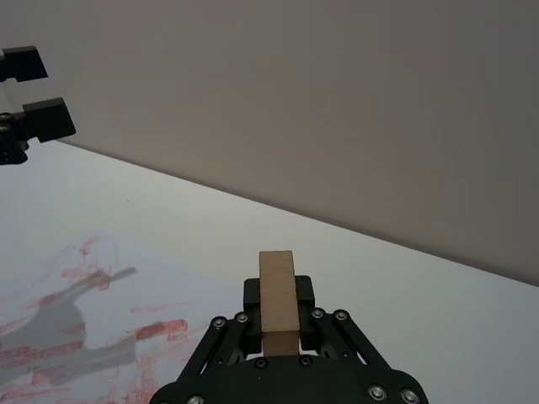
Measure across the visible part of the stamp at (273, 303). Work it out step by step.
Real size ≈ 1.7 cm
Opposite edges: (259, 304), (297, 302)
Size in pixels = √((297 − 259)² + (304 − 302)²) = 38 px
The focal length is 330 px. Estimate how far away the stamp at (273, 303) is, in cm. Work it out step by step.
Depth = focal length × real size ÷ size in pixels = 330 × 1.7 ÷ 38 = 14.8 cm
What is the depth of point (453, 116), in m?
0.323
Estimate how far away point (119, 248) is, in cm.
36.6
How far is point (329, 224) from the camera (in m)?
0.420
